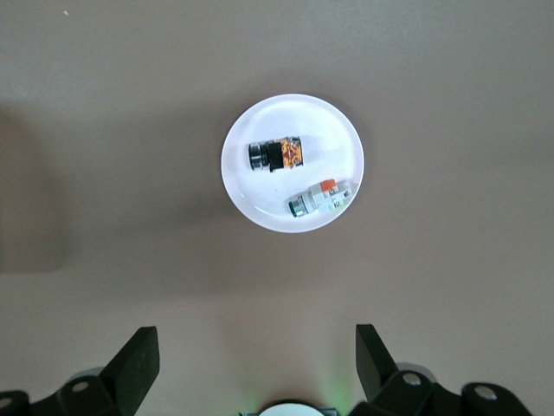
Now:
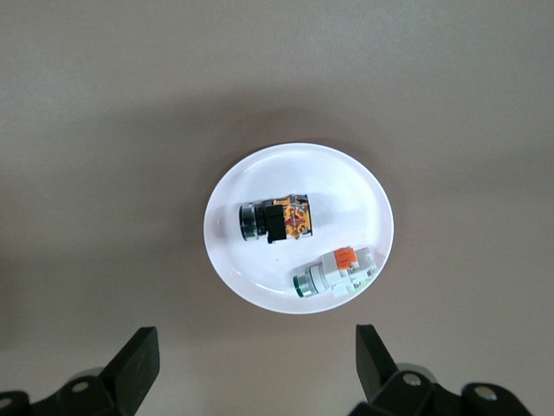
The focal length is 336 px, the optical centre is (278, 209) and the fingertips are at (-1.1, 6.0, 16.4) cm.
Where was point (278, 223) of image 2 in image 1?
[278, 155]
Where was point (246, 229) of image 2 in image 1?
[253, 161]
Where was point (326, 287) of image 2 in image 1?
[314, 207]
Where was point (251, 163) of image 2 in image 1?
[256, 112]
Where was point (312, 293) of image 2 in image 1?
[303, 213]
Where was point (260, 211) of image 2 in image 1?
[264, 147]
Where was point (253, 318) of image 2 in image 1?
[257, 241]
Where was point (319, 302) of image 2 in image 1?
[309, 222]
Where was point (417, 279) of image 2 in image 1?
[384, 206]
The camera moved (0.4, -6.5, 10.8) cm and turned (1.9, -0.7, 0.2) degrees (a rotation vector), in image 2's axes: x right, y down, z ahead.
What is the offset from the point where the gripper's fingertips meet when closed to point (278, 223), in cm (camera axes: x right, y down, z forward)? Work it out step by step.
Match in image 1: (278, 155)
Lens distortion: small
With the camera's turn undone = (278, 155) rotated by (-1.9, 0.7, -0.2) degrees = (282, 166)
Disparity in y = 166 − 223 = -57 px
Pixels from centre = 166 − 209 = -43 px
Depth = (focal length × move down − pixels from centre × move ahead) / disparity = (336 × (-6.5) − (-43) × 10.8) / (-57) = (-2184 − (-464.4)) / (-57) = -1719.6 / (-57) = 30.2 cm
Right of the camera = (x − centre x) × depth / focal length = (278 − 278) × 30.2 / 336 = 0.0 cm
Down from the camera = (y − centre y) × depth / focal length = (223 − 209) × 30.2 / 336 = 1.3 cm
Offset = (right, down, depth) − fingertips = (0.0, 1.3, 30.2) − (-1.1, 6.0, 16.4) = (1.1, -4.7, 13.8) cm
If I closed now, would that point be between the fingertips? no
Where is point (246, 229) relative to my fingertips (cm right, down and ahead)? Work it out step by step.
Match in image 1: (253, 161)
Lens distortion: small
With the camera's turn undone = (253, 161) rotated by (-1.9, 0.7, -0.2) degrees = (257, 172)
Disparity in y = 172 − 229 = -57 px
Pixels from centre = 172 − 209 = -37 px
Depth = (focal length × move down − pixels from centre × move ahead) / disparity = (336 × (-6.5) − (-37) × 10.8) / (-57) = (-2184 − (-399.6)) / (-57) = -1784.4 / (-57) = 31.3 cm
Right of the camera = (x − centre x) × depth / focal length = (246 − 278) × 31.3 / 336 = -3.0 cm
Down from the camera = (y − centre y) × depth / focal length = (229 − 209) × 31.3 / 336 = 1.9 cm
Offset = (right, down, depth) − fingertips = (-3.0, 1.9, 31.3) − (-1.1, 6.0, 16.4) = (-1.9, -4.1, 14.9) cm
If I closed now, would that point be between the fingertips? no
